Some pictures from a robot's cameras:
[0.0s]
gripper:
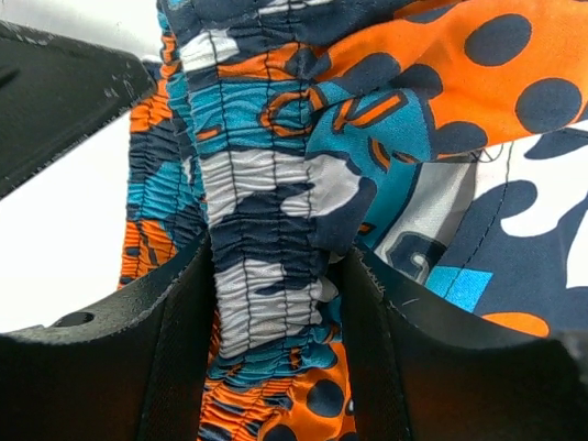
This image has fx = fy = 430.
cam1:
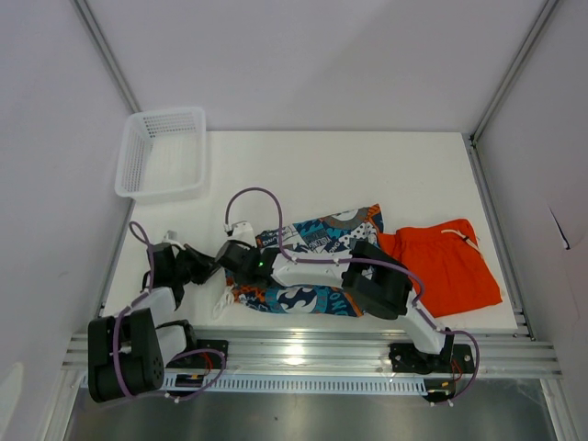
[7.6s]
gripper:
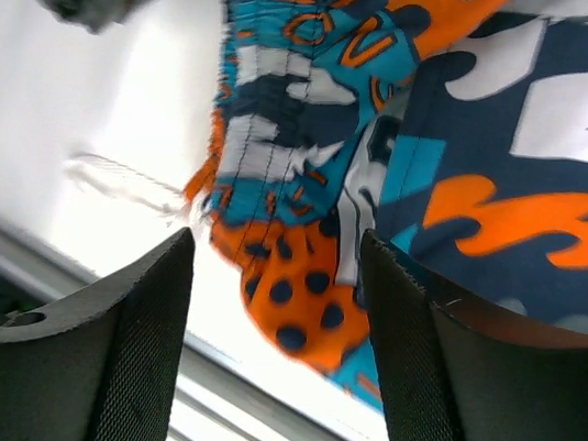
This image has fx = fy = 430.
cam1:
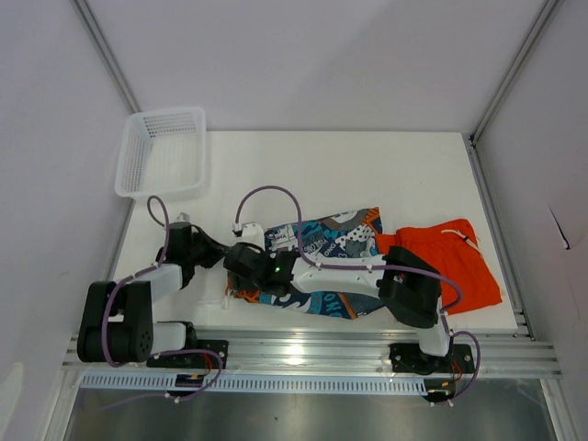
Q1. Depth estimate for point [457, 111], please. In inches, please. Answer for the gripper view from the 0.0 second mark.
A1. 5.1 inches

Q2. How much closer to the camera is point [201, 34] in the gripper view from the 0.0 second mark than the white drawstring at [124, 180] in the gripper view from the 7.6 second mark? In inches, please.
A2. 4.9 inches

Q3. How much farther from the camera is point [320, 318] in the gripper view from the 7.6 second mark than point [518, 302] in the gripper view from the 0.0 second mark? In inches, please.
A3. 1.0 inches

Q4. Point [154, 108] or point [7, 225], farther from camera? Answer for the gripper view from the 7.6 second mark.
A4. point [7, 225]

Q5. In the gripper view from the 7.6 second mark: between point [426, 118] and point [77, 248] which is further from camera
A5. point [77, 248]

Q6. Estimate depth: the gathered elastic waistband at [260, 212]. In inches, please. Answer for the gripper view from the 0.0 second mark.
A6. 5.0 inches

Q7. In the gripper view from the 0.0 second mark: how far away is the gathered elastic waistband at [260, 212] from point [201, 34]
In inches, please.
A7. 2.0 inches

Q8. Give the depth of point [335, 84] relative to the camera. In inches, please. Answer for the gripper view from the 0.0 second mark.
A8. 4.9 inches

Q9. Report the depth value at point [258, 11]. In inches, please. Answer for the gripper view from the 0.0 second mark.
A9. 4.5 inches

